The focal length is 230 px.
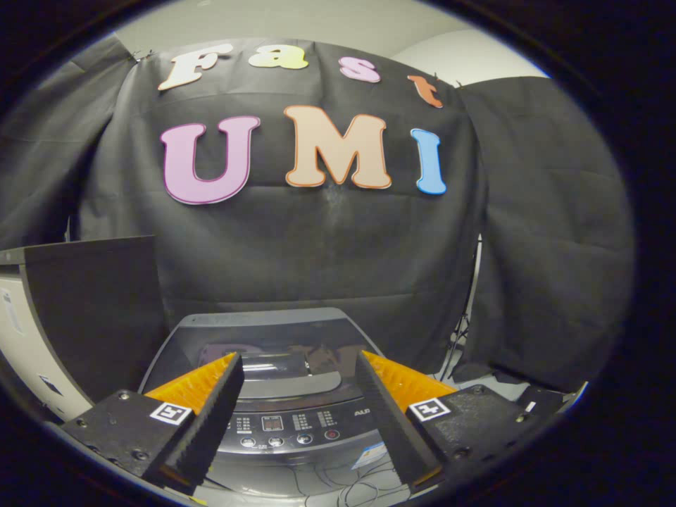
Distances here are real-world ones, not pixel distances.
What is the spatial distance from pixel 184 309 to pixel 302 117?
2.200ft

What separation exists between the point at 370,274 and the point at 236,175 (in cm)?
48.0

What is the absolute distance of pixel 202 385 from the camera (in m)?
0.083

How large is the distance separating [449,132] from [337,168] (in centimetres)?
55.0

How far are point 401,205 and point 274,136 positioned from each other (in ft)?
1.388

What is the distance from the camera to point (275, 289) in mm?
574

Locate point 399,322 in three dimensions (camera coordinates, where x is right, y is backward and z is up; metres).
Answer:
(0.222, -0.756, -0.270)

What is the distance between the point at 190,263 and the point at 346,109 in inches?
25.53

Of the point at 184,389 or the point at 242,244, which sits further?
the point at 242,244

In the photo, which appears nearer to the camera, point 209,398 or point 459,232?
point 209,398

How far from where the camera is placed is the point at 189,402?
0.064 m

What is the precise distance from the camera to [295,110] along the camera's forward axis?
1.651 ft

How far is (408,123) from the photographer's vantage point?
635mm

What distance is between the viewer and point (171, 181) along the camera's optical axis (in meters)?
0.431

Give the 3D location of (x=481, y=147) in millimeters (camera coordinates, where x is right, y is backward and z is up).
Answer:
(662, -776, 540)

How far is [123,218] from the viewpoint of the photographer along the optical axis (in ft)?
1.260

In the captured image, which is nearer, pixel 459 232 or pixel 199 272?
pixel 199 272

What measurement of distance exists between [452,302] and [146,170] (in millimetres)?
1154

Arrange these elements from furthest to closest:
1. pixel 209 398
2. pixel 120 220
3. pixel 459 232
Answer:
pixel 459 232 → pixel 120 220 → pixel 209 398

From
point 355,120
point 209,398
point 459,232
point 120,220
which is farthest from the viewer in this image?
point 459,232

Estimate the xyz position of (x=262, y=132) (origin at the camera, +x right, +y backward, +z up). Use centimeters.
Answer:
(-17.7, -48.7, 35.5)

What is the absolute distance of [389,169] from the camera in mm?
640

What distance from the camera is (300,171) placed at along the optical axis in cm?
54.4
